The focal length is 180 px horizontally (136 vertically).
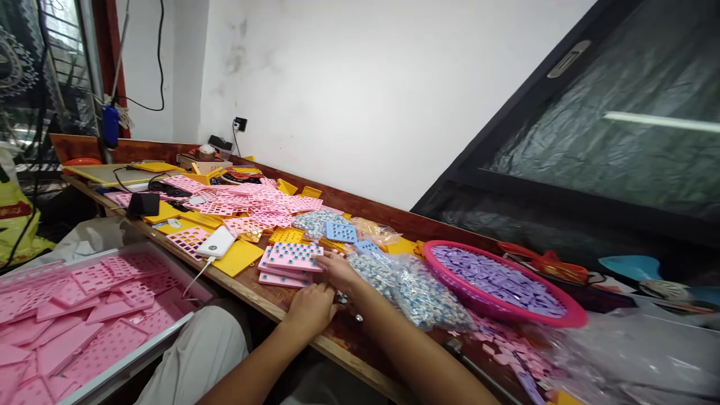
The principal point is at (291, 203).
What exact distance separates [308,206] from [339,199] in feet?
0.643

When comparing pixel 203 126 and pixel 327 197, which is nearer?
pixel 327 197

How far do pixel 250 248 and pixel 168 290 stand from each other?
1.110 ft

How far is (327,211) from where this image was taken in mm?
799

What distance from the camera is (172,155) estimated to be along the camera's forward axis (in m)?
1.028

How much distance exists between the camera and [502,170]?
78.3 centimetres

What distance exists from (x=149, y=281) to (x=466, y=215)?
4.648 ft

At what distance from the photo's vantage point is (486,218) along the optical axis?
845 mm

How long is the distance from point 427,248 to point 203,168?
112.4cm

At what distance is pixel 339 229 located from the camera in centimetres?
70.1

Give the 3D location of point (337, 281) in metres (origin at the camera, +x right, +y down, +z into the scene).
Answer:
(0.099, 0.223, 0.383)

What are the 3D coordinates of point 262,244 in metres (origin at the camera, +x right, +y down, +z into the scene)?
(-0.097, 0.184, 0.599)

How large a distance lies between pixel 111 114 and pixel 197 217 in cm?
57.2

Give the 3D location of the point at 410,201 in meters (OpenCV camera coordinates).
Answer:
(0.608, -0.013, 0.903)

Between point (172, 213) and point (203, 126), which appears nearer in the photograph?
point (172, 213)

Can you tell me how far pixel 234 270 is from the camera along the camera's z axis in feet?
1.454

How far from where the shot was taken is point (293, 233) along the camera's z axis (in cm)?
66.6

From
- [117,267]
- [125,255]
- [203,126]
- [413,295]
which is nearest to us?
[413,295]

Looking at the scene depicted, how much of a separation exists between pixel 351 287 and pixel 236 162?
1066mm

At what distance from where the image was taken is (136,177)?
0.688 metres

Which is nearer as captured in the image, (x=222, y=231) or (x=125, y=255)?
(x=222, y=231)

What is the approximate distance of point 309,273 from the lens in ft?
1.492

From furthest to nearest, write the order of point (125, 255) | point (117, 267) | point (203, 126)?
point (203, 126) → point (125, 255) → point (117, 267)
